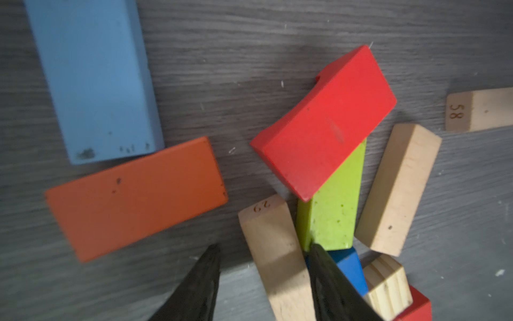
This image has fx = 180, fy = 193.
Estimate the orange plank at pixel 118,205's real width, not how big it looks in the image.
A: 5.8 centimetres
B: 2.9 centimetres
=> B: 2.9 centimetres
